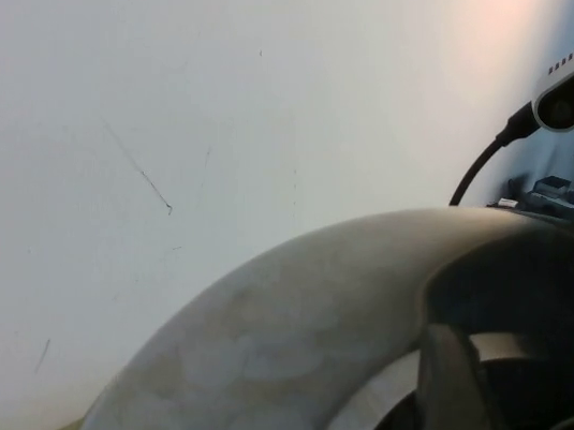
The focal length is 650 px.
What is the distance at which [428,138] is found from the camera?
92.0cm

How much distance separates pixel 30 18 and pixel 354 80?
391 mm

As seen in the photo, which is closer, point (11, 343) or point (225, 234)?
point (11, 343)

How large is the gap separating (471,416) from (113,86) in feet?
1.420

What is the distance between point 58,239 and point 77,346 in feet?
0.382

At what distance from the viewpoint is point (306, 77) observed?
25.30 inches

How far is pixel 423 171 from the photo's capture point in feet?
3.133

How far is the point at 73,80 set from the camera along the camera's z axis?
44.2 centimetres

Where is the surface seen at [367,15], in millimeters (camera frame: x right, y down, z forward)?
(84, -208, 677)

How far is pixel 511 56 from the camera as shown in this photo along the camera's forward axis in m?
1.019

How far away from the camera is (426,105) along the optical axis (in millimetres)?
869

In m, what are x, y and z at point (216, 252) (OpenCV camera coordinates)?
(-0.072, 0.038, 0.655)

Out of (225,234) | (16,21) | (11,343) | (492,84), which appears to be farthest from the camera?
(492,84)

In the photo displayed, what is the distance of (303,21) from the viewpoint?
0.604 meters

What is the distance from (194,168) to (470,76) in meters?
0.522

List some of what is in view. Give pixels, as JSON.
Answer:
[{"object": "pot lid", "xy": [283, 373]}]

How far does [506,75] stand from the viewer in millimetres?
1042
